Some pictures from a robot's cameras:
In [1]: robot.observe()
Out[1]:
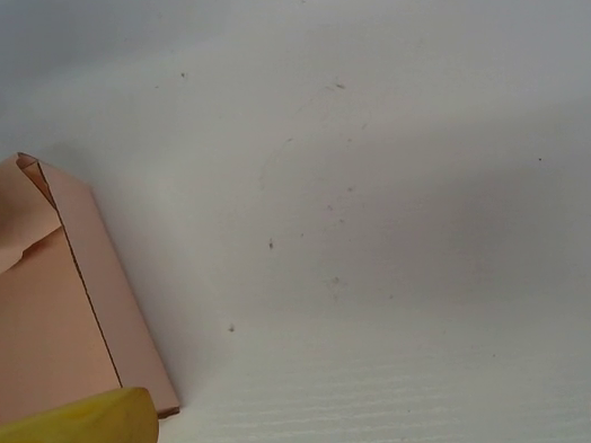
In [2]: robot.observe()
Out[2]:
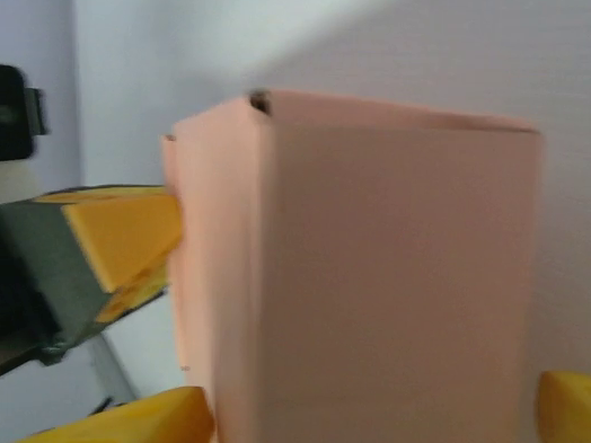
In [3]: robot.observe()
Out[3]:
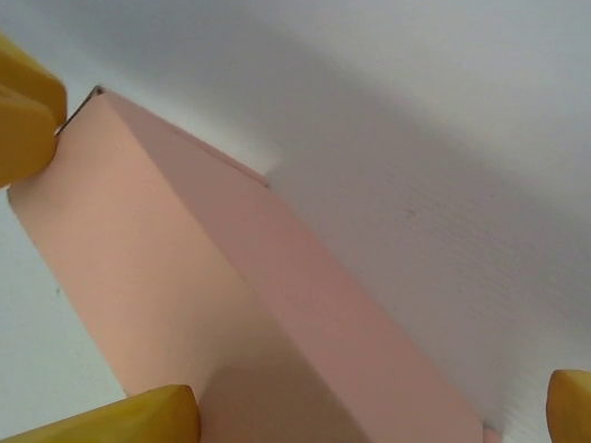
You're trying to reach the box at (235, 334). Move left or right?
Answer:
left
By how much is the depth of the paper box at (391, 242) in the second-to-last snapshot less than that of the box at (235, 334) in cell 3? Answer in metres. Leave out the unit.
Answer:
0.04
